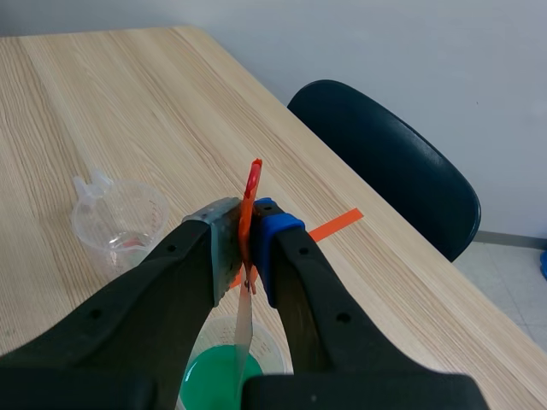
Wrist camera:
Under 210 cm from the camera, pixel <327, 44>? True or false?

true

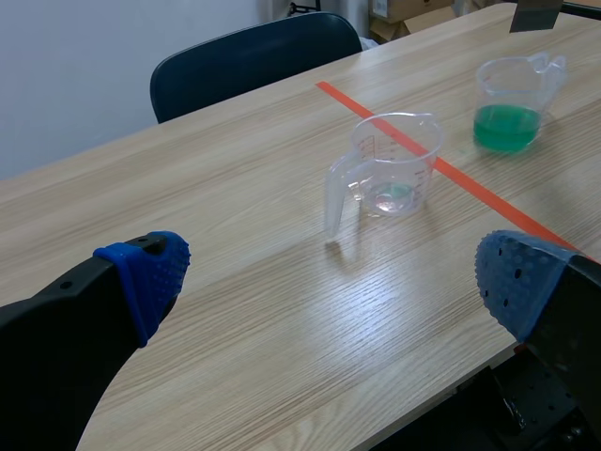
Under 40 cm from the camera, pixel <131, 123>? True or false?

false

